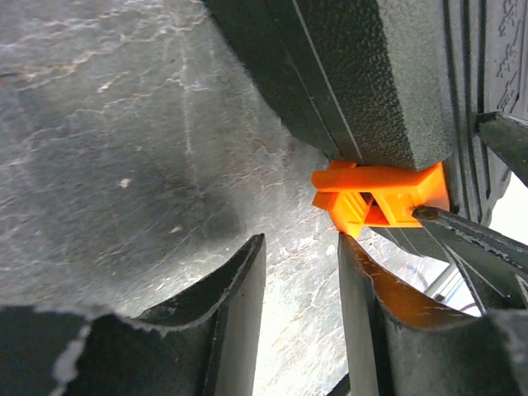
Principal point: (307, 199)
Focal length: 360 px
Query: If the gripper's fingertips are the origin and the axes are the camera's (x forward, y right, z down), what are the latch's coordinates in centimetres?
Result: (-2.0, 2.9, -1.9)
